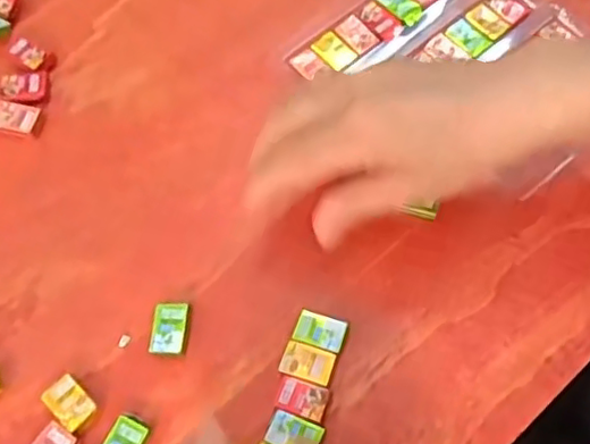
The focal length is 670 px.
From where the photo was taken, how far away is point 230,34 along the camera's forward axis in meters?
0.426

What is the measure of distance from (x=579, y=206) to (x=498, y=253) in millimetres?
53

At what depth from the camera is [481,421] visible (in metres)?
0.314

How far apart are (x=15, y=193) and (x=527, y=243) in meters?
0.281

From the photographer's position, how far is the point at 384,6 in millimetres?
407

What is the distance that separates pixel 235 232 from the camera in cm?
36.4

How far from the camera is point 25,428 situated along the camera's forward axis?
0.336m

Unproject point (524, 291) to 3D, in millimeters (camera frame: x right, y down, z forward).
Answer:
(122, 37, 338)

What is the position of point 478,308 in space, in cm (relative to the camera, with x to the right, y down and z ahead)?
(9.6, 4.5, 33.5)

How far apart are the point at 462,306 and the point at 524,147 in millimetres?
96

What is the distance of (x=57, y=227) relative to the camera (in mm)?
379

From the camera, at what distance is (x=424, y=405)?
12.60 inches

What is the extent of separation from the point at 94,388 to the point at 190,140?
5.78 inches

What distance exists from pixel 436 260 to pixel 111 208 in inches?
7.08

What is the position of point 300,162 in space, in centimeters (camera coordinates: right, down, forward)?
(0.4, -2.6, 29.9)

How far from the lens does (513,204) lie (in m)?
0.357

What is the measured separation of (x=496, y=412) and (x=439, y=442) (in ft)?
0.105

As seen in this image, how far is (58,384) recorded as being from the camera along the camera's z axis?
0.337m
